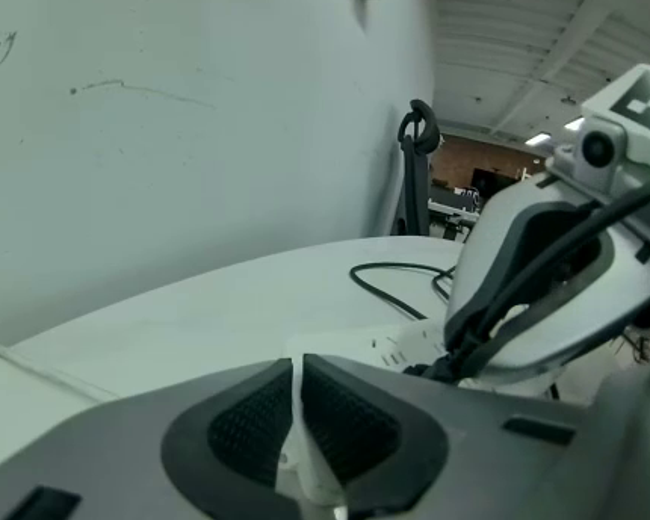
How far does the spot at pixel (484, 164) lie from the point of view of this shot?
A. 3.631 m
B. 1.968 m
A.
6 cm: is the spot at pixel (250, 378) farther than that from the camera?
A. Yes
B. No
A.
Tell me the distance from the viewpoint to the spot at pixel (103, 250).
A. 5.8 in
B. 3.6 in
A.
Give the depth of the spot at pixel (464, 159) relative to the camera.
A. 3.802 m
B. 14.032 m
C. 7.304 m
A.
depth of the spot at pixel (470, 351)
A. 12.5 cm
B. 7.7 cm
B.
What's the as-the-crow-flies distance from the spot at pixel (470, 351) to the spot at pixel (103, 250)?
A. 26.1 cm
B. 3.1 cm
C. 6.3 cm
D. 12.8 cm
A.
